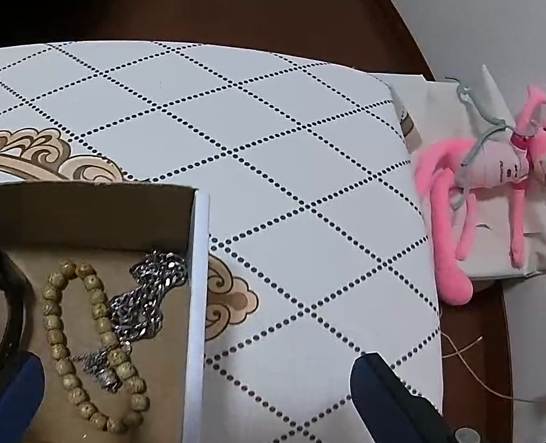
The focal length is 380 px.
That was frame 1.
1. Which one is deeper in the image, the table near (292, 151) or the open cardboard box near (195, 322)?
table
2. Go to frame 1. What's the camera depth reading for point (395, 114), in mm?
310
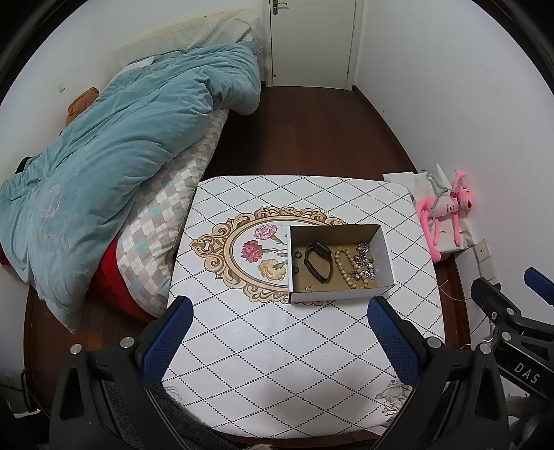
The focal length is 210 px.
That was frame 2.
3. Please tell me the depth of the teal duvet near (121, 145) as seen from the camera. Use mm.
354
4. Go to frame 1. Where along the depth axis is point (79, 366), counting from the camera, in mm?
169
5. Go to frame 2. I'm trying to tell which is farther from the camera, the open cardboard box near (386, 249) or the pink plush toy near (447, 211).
pink plush toy
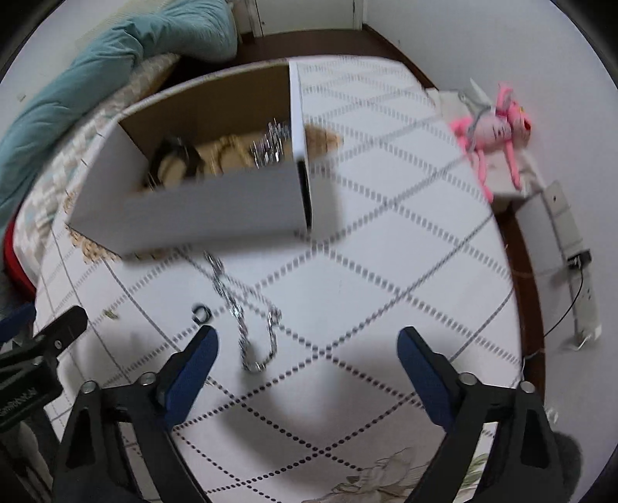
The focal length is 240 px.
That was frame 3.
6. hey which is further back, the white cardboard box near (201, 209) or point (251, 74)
point (251, 74)
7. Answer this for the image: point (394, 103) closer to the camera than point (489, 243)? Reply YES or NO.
NO
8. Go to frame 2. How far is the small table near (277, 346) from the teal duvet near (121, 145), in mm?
532
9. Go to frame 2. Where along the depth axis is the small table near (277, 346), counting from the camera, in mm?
328
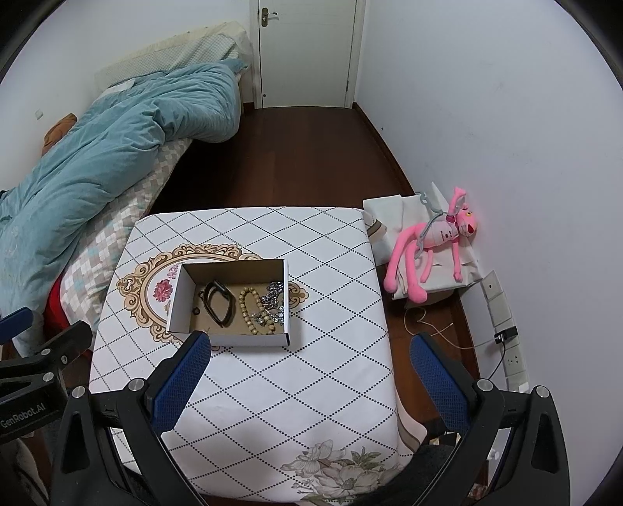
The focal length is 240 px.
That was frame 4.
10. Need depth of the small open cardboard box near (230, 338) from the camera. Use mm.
310
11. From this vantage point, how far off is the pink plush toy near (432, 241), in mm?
761
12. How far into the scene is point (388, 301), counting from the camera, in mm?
887
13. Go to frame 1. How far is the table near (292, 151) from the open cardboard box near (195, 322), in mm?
164
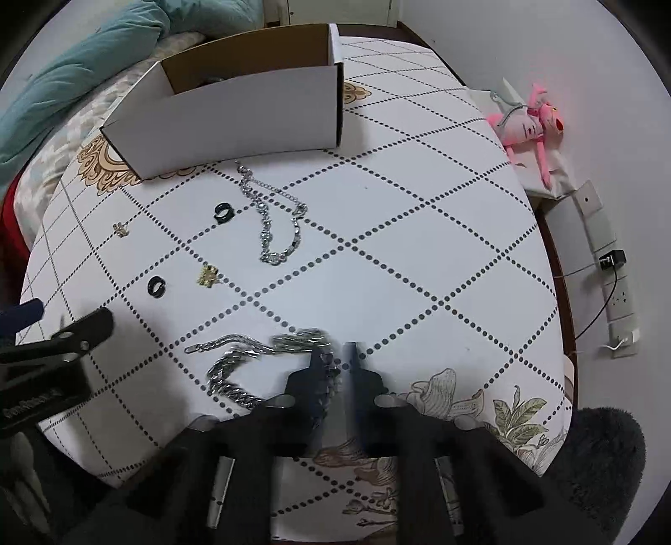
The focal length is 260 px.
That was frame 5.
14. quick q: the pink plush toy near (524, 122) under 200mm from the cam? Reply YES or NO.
NO
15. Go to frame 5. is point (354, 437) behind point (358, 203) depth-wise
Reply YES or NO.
NO
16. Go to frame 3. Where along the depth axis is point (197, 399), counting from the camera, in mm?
129
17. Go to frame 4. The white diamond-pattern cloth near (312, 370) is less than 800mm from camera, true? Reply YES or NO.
YES
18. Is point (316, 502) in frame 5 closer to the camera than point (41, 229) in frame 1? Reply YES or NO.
YES
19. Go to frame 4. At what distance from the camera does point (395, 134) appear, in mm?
1248
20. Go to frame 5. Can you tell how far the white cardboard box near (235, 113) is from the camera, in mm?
130
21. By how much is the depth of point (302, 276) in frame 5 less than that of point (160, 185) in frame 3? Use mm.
44
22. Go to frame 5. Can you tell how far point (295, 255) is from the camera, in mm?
145
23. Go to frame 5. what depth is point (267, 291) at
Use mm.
139
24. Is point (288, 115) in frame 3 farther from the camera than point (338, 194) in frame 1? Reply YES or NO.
NO
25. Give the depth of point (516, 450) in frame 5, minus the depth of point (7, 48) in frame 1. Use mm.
-152
